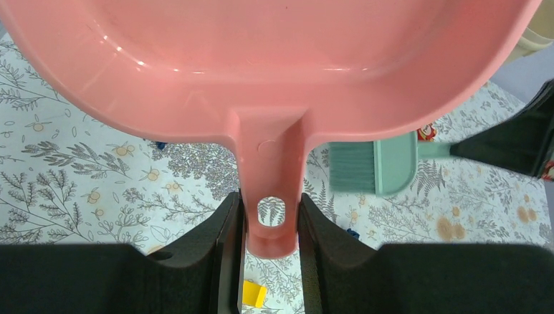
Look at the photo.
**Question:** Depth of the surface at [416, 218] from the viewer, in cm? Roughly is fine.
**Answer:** 56 centimeters.

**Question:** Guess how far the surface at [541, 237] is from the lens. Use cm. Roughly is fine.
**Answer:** 71 centimeters.

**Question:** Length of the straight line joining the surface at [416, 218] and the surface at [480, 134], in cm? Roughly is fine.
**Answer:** 26 centimeters.

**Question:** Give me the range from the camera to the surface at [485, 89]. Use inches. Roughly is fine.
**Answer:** 32 inches.

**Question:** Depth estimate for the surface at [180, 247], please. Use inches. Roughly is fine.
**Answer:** 3 inches.

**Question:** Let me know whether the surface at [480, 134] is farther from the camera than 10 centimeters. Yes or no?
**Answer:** Yes.

